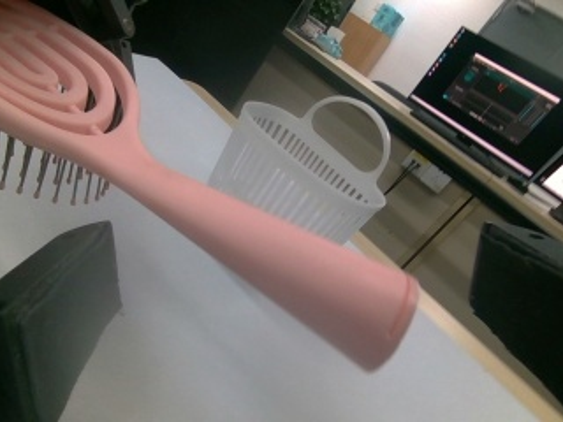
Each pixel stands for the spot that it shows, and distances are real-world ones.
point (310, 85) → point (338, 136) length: 0.8 ft.
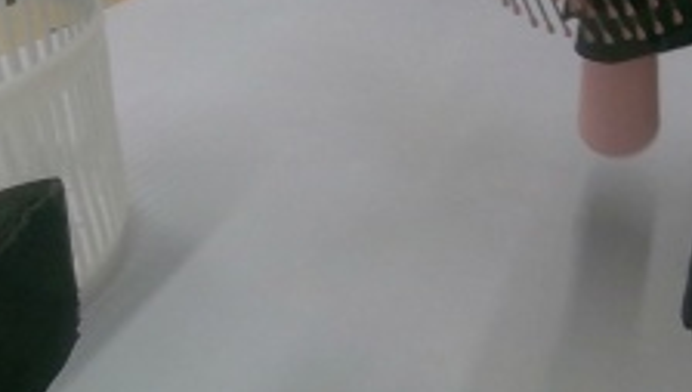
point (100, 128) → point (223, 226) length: 0.2 ft.
